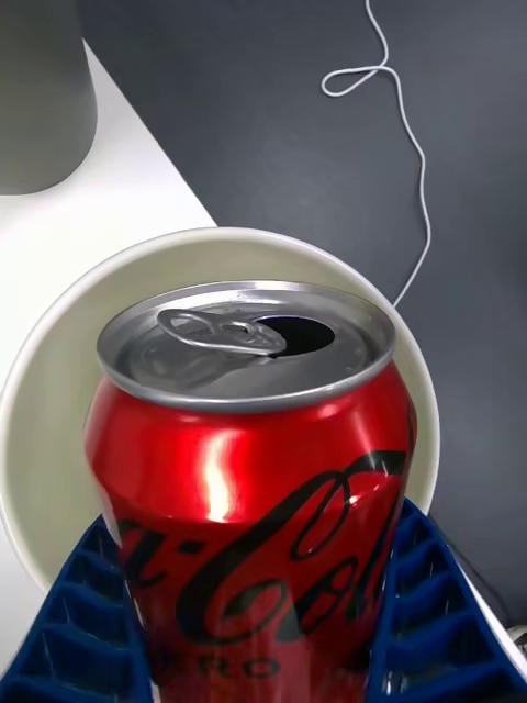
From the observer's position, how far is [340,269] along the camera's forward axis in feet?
0.670

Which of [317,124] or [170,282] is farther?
[317,124]

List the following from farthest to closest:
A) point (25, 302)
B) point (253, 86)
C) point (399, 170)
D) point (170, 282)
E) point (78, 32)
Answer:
point (399, 170) → point (253, 86) → point (25, 302) → point (78, 32) → point (170, 282)

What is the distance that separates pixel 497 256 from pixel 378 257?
19.5cm

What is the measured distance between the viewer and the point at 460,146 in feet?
1.979

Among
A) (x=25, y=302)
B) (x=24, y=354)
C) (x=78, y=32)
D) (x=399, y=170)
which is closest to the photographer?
(x=24, y=354)

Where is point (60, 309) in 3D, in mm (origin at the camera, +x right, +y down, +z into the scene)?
(-85, -20, 184)

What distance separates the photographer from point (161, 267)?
206 millimetres

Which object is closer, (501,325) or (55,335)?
(55,335)

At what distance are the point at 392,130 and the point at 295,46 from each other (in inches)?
6.44

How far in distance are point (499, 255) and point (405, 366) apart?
50.3 centimetres

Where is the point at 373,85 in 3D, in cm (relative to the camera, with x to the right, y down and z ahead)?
(15.3, -36.0, 57.0)

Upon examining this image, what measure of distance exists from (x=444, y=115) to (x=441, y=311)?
0.275 meters

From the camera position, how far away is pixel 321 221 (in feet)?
1.796

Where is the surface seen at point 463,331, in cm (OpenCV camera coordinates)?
(28.6, -3.3, 60.1)

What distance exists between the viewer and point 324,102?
0.551 m

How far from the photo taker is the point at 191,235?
0.626ft

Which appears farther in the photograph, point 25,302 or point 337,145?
point 337,145

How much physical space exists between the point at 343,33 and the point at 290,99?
0.123m

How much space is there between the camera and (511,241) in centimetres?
62.4

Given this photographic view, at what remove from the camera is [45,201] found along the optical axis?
0.406m

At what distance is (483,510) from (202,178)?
57.8 centimetres

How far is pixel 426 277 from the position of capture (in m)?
0.586
